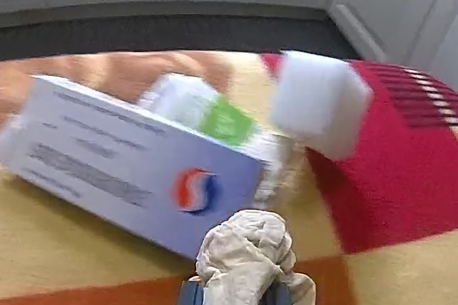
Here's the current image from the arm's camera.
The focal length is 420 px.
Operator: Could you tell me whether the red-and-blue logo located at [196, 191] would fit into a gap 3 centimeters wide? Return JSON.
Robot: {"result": true}
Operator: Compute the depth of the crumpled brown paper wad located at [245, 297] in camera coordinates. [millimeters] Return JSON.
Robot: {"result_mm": 107}
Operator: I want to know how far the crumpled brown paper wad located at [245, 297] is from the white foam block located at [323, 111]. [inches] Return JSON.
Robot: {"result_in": 3.6}
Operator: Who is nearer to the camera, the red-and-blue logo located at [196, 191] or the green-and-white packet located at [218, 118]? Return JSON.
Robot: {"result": "red-and-blue logo"}
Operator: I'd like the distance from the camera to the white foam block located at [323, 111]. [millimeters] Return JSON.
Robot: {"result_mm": 166}
